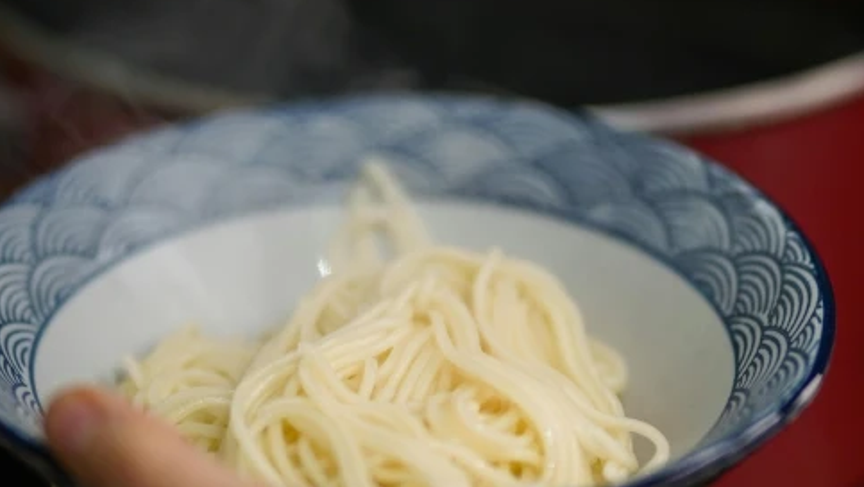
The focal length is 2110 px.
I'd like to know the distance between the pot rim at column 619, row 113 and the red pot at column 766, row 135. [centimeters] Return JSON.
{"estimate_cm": 3.5}
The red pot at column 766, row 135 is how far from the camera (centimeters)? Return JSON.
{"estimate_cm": 47.0}
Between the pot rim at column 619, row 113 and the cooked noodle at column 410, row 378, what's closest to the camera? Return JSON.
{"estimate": "cooked noodle"}
